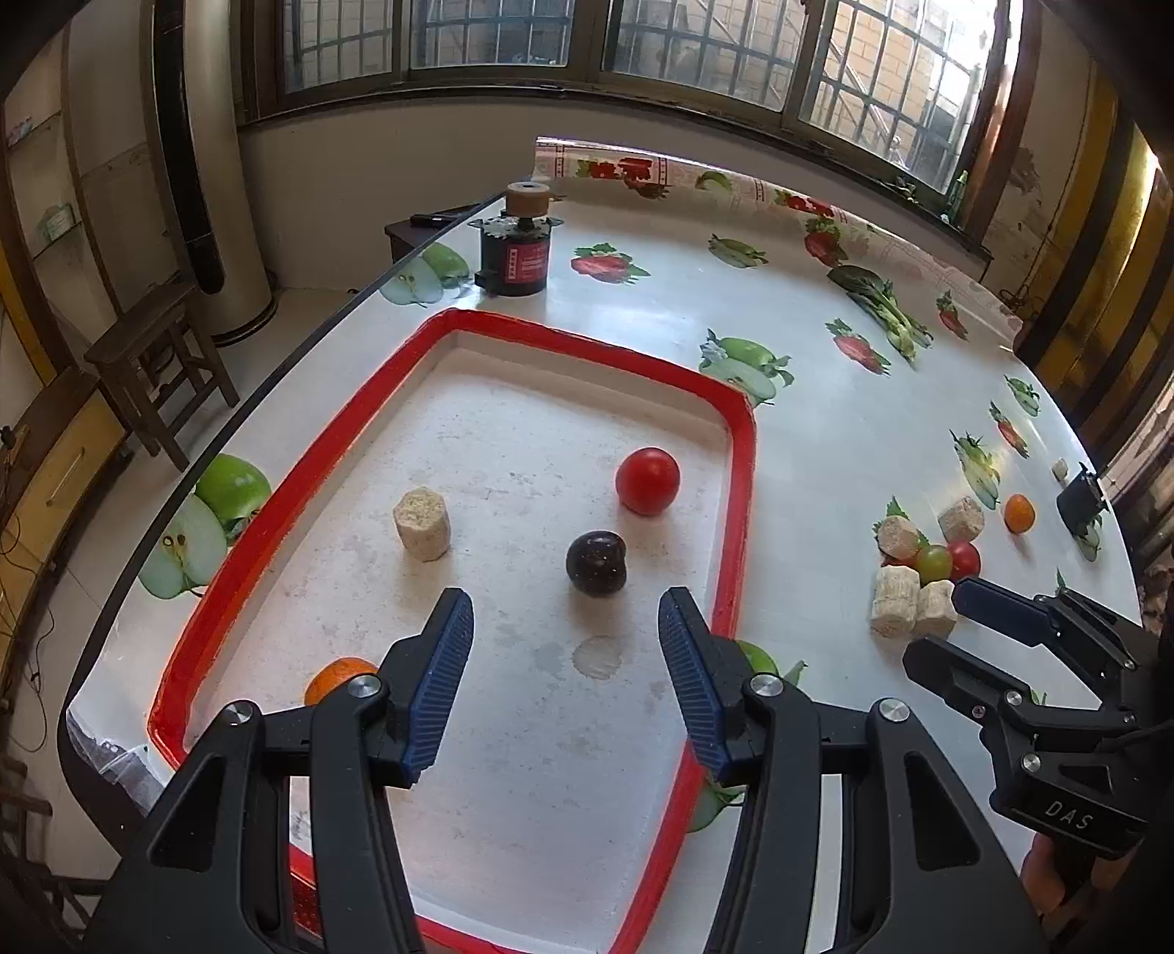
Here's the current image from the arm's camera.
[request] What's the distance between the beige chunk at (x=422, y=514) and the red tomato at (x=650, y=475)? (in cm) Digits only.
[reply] 10
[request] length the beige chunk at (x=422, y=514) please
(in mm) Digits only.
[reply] 32
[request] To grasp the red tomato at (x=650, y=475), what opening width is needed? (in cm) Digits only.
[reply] 3
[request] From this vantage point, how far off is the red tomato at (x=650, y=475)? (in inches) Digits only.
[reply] 8
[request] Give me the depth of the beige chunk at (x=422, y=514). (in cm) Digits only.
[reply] 18
